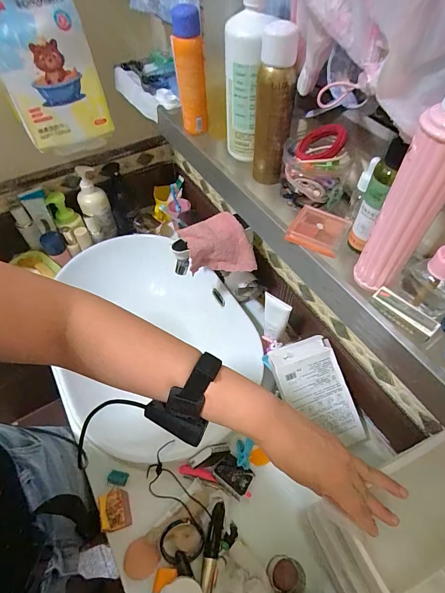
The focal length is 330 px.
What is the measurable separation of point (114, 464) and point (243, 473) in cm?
23.7

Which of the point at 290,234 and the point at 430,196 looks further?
the point at 290,234

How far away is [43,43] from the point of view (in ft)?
1.934

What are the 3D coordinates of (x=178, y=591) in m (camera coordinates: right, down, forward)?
(-0.063, 0.428, 0.445)

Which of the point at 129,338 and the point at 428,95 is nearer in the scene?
the point at 428,95

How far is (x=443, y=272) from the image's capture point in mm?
281

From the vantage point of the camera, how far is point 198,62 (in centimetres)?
47.3

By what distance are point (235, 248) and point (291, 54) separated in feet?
1.076

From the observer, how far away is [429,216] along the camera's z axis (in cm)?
25.8

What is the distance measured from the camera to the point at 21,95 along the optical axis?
61.1 centimetres

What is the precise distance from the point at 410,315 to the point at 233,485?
16.59 inches

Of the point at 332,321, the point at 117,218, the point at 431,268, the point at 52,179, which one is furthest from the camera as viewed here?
the point at 117,218

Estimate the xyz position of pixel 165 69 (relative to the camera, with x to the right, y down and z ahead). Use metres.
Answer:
(-0.101, -0.411, 0.631)

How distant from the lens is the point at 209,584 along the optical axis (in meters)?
0.471

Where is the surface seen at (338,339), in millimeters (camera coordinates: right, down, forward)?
(217, 82, 592)

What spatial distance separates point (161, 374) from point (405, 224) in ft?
0.852

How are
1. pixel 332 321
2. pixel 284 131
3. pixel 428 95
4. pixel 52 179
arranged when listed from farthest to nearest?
1. pixel 52 179
2. pixel 332 321
3. pixel 284 131
4. pixel 428 95

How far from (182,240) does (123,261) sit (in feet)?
1.087

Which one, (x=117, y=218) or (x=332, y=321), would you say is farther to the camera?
(x=117, y=218)

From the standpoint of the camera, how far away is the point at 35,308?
29.4 cm

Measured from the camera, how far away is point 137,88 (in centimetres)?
62.6

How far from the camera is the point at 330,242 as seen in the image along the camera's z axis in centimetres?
37.3

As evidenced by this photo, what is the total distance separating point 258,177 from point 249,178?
0.014 metres
